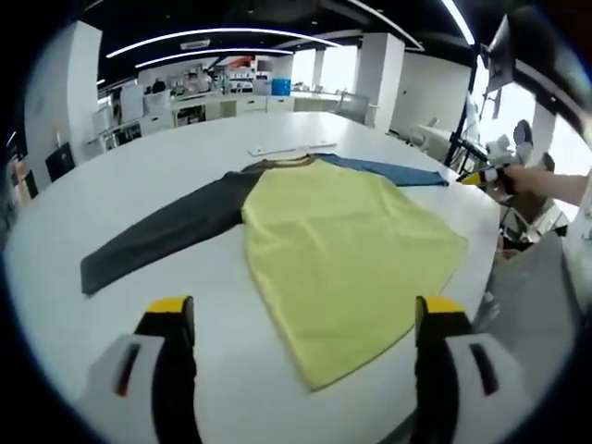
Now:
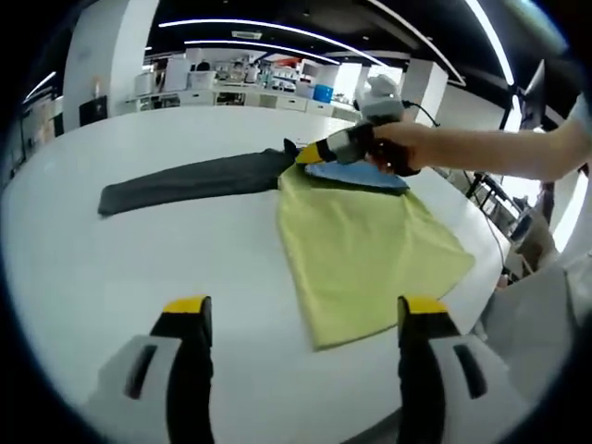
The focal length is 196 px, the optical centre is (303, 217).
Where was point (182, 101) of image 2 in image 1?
[143, 128]
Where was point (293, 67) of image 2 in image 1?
[248, 66]
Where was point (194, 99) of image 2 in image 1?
[154, 123]
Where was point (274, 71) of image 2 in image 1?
[229, 74]
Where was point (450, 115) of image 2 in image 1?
[413, 82]
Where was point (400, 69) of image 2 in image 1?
[354, 46]
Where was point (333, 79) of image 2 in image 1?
[289, 69]
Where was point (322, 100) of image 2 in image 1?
[281, 94]
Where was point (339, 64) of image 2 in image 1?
[293, 53]
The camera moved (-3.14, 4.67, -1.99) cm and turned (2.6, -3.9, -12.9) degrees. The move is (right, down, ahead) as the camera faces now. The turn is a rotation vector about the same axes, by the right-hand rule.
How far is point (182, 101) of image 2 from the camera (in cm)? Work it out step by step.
Match in image 1: (143, 128)
Lens distortion: too large to triangulate
Depth ≈ 159.5 cm
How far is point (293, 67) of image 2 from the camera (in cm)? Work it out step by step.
Match in image 1: (248, 66)
Lens distortion: too large to triangulate
Depth ≈ 487.6 cm
